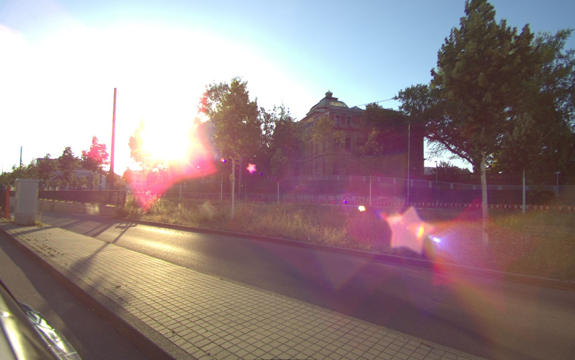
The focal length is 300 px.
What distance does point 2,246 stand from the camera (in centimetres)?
755

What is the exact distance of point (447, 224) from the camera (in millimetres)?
10823

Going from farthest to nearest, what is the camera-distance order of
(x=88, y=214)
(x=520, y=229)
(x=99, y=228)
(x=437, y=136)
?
(x=437, y=136), (x=88, y=214), (x=99, y=228), (x=520, y=229)

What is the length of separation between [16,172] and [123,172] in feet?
76.0

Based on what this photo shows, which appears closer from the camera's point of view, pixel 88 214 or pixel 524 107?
pixel 524 107

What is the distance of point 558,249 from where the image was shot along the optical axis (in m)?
6.28

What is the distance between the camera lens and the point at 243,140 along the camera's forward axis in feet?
47.0

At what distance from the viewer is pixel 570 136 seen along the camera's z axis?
3349 centimetres

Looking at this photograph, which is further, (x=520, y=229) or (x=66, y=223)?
(x=66, y=223)

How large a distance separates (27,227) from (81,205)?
1331 cm

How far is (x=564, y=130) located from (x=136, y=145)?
44910 millimetres

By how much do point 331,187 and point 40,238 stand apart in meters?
39.0

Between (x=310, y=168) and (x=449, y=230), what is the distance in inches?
2736

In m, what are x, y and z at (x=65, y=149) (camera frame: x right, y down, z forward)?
(-24.72, -3.29, 33.96)

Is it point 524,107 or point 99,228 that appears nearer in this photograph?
point 524,107

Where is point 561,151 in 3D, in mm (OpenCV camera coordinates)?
(34670, -3262, 37177)

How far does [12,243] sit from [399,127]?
49.3 metres

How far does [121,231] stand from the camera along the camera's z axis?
449 inches

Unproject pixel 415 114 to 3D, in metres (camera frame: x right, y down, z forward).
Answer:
(24.79, -11.75, 56.10)

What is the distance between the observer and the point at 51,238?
8351mm

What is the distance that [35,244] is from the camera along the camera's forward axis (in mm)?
7199

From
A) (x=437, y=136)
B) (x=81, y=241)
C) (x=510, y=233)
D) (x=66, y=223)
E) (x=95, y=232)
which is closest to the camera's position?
(x=81, y=241)

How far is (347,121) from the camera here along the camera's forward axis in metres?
68.1
